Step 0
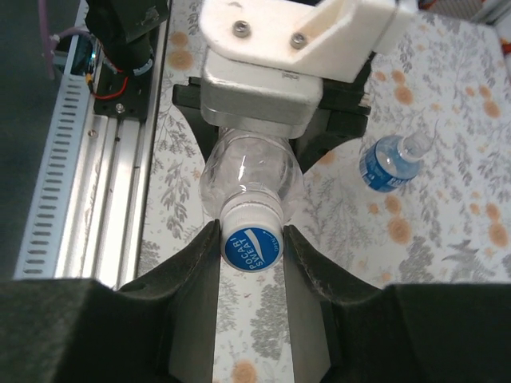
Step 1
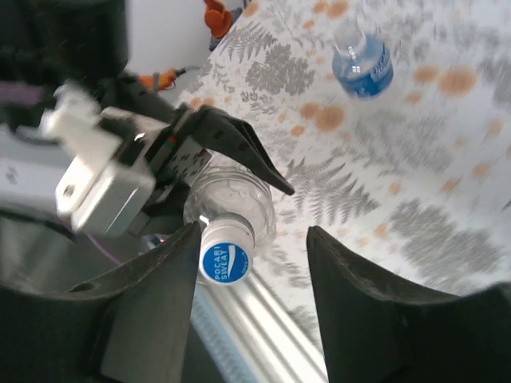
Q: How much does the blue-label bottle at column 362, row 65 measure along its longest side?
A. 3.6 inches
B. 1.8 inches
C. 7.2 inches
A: A
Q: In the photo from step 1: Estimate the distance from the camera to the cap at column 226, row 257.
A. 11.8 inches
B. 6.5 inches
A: B
